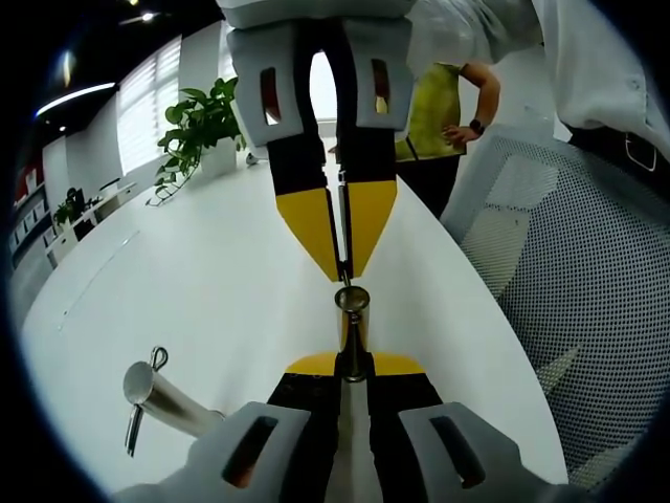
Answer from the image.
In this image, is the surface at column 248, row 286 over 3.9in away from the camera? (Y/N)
Y
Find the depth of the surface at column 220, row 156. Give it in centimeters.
roughly 58cm
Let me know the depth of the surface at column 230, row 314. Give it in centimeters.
roughly 15cm
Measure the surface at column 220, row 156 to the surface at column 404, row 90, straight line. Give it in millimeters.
roughly 724mm
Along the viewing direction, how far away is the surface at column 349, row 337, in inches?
roughly 4in
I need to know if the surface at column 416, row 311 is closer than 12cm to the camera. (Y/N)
N
